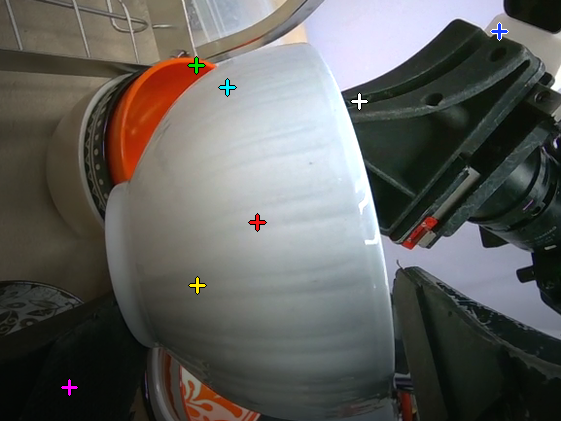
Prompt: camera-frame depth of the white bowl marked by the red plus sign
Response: The white bowl marked by the red plus sign sits 92 millimetres from the camera.

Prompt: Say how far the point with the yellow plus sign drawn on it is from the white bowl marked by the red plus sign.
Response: The vector from the point with the yellow plus sign drawn on it to the white bowl marked by the red plus sign has a length of 23 millimetres.

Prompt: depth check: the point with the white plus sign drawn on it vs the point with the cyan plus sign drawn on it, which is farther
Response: Of the point with the white plus sign drawn on it and the point with the cyan plus sign drawn on it, the more remote from the camera is the point with the white plus sign drawn on it.

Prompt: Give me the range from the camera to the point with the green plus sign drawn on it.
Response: By my estimate, the point with the green plus sign drawn on it is 242 millimetres from the camera.

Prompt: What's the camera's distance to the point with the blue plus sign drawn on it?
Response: The camera sees the point with the blue plus sign drawn on it at a depth of 202 millimetres.

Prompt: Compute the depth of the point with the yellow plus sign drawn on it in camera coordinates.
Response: The camera depth at the point with the yellow plus sign drawn on it is 101 millimetres.

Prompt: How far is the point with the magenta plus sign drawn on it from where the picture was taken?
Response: The z-distance from the camera to the point with the magenta plus sign drawn on it is 97 millimetres.

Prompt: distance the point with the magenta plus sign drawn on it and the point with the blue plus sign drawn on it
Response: The actual distance between the point with the magenta plus sign drawn on it and the point with the blue plus sign drawn on it is close to 230 millimetres.

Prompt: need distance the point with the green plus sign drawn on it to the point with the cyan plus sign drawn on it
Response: The distance of the point with the green plus sign drawn on it from the point with the cyan plus sign drawn on it is about 147 millimetres.

